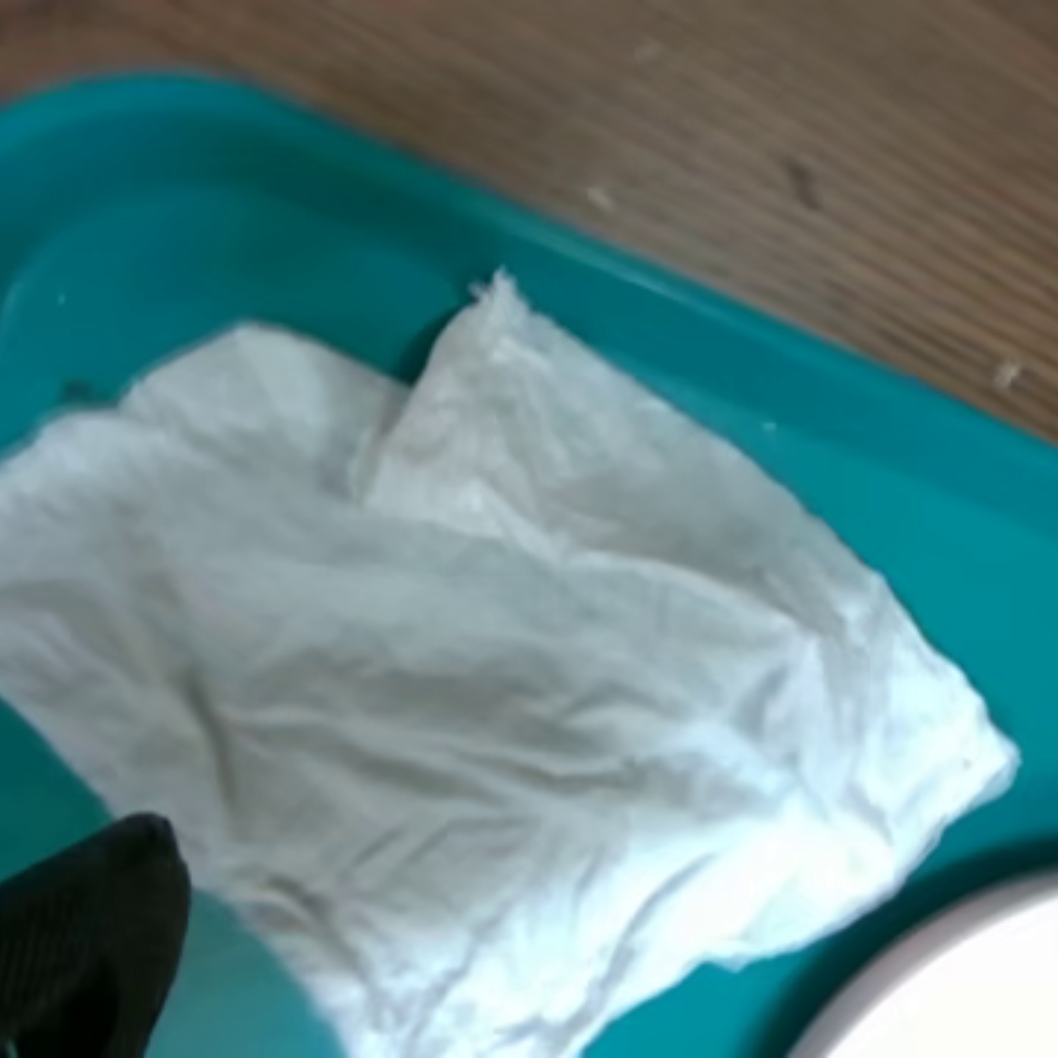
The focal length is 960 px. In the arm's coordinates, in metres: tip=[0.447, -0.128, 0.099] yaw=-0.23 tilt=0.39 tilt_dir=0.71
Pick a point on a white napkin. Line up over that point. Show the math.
White napkin: at (553, 739)
Where the gripper would land: (522, 643)
Error right in the image ≈ 0.006 m
Error up in the image ≈ -0.018 m
Image right, in the arm's axes = (cos(yaw), sin(yaw)) = (cos(-0.23), sin(-0.23)) = (0.974, -0.228)
Image up, in the arm's axes = (-sin(yaw), cos(yaw)) = (0.228, 0.974)
Move = error right × image right + error up × image up = 0.006 × (0.974, -0.228) + (-0.018) × (0.228, 0.974) = (0.002, -0.019) m
Goal = tip + move = (0.447, -0.128) + (0.002, -0.019) = (0.449, -0.147) m
Distance to move = √(0.002² + (-0.019)²) = 0.019 m
Lined up before moving (within 0.02 m)? 0.019 < 0.02, so yes
